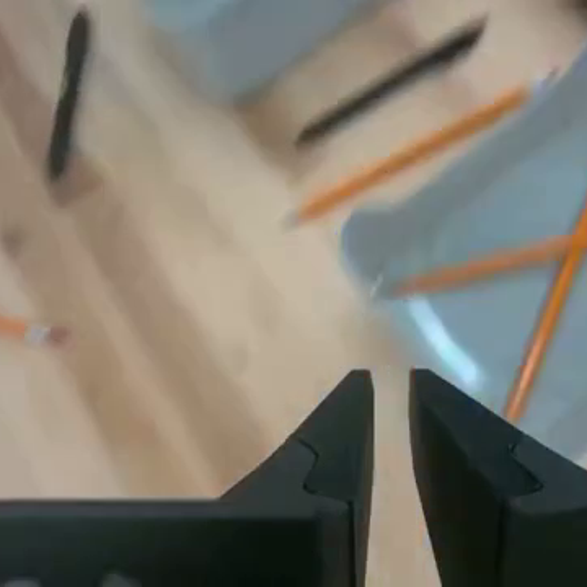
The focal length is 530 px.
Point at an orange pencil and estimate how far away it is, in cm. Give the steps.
Location: (429, 145)
Opposite edges: (290, 220), (529, 92)
Size in the image = sqrt((529 - 290)**2 + (220 - 92)**2) = 271 px
Physical size ~ 16.9 cm
Depth = focal length * physical size / size in the image = 530 * 16.9 / 271 = 33.1 cm
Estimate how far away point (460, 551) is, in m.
0.07
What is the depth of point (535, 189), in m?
0.31
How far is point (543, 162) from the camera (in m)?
0.31
